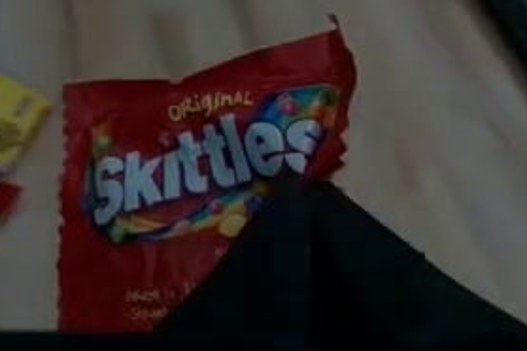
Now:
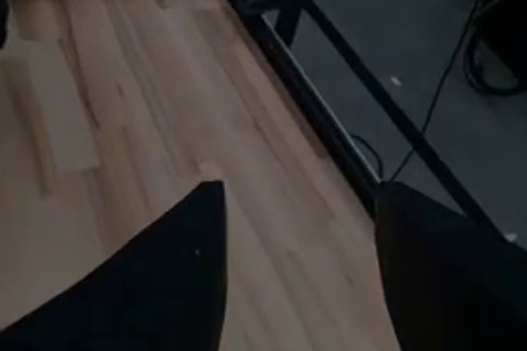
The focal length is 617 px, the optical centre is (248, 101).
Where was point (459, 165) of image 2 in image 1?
out of view
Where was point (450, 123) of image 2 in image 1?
out of view
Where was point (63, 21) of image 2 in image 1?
out of view
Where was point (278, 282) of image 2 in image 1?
out of view
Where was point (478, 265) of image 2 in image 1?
on the gripper
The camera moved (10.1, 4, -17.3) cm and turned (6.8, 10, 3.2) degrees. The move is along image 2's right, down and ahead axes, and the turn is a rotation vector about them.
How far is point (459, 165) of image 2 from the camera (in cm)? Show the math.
In image 1: out of view, so can't triangulate
Depth by eye ≈ 206.2 cm
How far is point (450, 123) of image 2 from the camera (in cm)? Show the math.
In image 1: out of view, so can't triangulate
Depth by eye ≈ 221.8 cm
